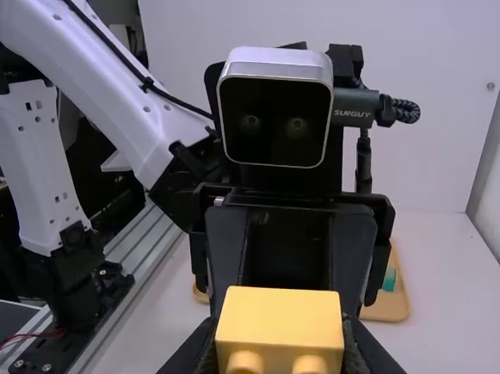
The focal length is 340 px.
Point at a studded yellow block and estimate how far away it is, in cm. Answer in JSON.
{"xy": [280, 341], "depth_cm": 8.1}
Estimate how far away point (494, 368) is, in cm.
47.0
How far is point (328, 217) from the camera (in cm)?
15.2
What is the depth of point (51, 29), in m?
0.25
